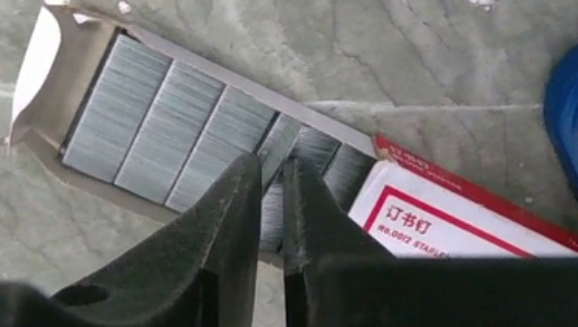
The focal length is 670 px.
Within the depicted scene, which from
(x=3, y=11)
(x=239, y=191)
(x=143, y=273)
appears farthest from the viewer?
(x=3, y=11)

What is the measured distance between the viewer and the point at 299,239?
94 mm

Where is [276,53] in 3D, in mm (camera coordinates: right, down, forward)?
(-3, -25, 152)

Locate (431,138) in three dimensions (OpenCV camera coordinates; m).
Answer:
(0.035, -0.006, 0.163)

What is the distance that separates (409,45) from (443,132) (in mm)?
24

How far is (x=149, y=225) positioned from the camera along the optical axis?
17.2 centimetres

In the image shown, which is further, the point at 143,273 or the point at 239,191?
the point at 239,191

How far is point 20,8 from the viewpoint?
146mm

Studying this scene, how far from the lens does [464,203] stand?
16.3 centimetres

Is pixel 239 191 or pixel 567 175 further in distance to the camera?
pixel 567 175

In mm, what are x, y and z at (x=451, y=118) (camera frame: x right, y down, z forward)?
(39, -11, 160)

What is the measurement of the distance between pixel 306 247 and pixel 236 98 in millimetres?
70

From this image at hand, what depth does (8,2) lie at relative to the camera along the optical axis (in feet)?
0.476

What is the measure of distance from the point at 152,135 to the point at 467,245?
80mm

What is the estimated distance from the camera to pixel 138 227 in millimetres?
172

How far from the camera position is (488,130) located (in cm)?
16.2

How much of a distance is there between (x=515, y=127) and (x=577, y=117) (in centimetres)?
1.6

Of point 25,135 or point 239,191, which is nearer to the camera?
point 239,191

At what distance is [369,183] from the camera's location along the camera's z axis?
0.160 metres

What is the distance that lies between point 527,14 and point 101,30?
9.6 centimetres

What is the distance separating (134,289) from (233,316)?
25mm

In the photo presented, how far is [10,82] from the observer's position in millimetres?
154

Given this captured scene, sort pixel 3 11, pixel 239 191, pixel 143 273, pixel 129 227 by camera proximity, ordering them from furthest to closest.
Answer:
pixel 129 227 → pixel 3 11 → pixel 239 191 → pixel 143 273
